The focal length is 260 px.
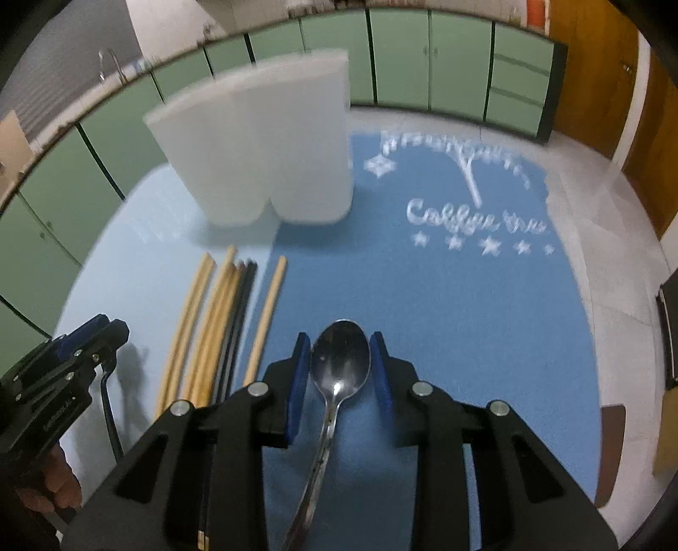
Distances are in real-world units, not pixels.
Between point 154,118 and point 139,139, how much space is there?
4.607 ft

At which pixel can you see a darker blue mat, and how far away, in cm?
[445, 318], 14.9 cm

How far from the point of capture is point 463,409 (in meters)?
0.069

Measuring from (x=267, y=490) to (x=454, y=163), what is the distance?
0.315 m

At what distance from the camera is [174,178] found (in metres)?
0.301

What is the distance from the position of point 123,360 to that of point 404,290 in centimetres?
23.4

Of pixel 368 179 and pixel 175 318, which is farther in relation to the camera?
pixel 368 179

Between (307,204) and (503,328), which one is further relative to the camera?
(307,204)

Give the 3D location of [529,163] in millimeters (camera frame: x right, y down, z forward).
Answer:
(260, -156, 260)

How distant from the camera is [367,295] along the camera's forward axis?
0.542 feet

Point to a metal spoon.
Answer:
(339,372)

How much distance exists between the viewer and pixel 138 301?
0.614 feet

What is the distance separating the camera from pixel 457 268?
0.168 m

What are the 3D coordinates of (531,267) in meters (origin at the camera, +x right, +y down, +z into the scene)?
(0.145, -0.008, 0.159)

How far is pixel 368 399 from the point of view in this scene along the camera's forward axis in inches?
5.08

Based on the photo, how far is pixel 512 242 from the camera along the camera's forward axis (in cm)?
17.3

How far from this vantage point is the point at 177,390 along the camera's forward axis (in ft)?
0.458

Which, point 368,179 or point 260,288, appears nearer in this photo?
point 260,288

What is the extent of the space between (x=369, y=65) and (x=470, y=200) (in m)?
1.673

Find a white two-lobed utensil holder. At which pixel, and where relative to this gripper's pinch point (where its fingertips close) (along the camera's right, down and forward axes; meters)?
[263, 157], offset (-0.054, -0.120, 0.032)
